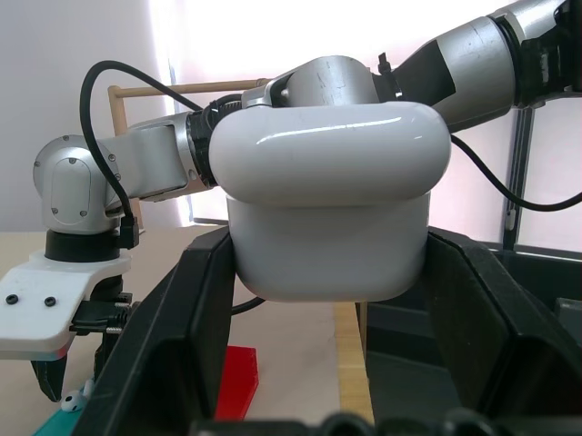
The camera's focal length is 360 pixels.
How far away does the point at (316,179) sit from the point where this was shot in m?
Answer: Estimated at 0.074 metres.
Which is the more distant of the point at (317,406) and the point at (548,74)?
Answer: Farther: the point at (317,406)
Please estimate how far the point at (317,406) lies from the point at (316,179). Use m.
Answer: About 0.242 metres apart.
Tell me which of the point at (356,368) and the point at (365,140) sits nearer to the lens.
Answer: The point at (365,140) is closer to the camera.
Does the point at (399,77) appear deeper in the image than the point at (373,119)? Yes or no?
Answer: yes
